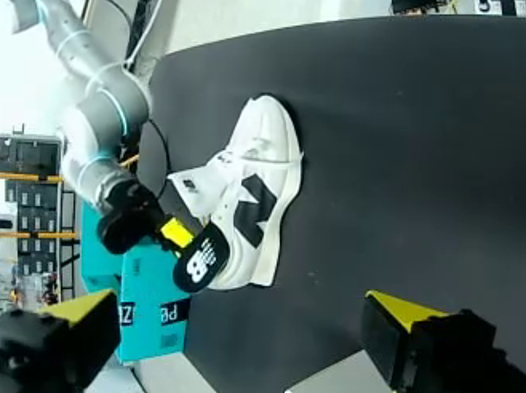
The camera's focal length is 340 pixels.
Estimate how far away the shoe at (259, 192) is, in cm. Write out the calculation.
True size ≈ 15.1 cm
Edges: (195, 216), (300, 177)
Size in pixels = √((300 - 195)² + (216 - 177)²) = 112 px
Distance = focal length · true size / size in pixels = 340 · 15.1 / 112 = 45.8 cm
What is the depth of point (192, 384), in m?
2.13
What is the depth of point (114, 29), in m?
3.07
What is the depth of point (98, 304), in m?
0.09
